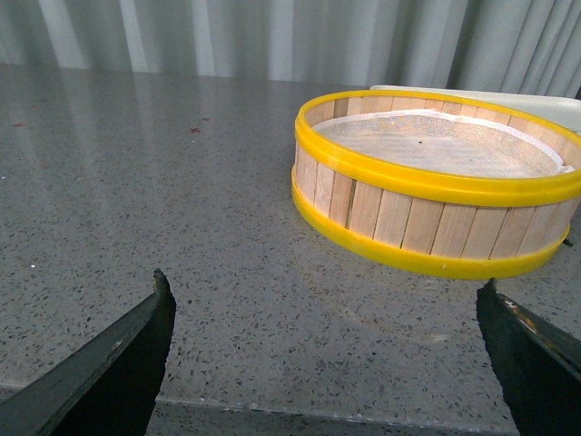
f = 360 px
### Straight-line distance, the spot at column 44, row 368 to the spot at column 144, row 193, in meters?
0.170 m

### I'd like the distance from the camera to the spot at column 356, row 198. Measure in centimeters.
22.8 cm

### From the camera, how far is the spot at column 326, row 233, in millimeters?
255 mm

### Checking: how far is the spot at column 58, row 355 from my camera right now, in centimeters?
16.7 cm

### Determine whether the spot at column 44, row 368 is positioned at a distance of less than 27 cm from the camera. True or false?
true

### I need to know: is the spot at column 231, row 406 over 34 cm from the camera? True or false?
false

